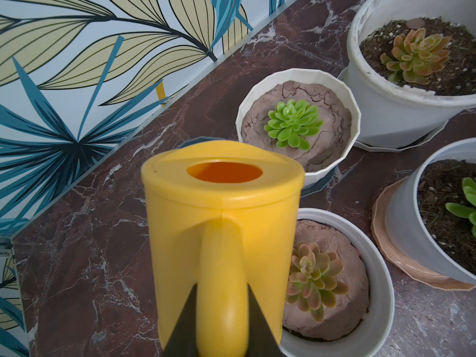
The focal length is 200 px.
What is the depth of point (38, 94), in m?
0.331
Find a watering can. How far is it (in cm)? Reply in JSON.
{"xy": [223, 189], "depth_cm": 8.3}
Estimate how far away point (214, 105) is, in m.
0.426
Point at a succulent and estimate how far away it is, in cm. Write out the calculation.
Pixel: (314, 285)
Edges: (297, 307), (333, 252)
Span in pixels = sqrt((333 - 297)^2 + (307 - 252)^2) = 66 px
Actual span: about 6.3 cm
Distance = focal length * actual span / span in pixels = 200 * 6.3 / 66 = 19.1 cm
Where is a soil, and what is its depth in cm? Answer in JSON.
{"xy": [441, 181], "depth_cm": 21.7}
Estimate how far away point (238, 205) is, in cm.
8.1
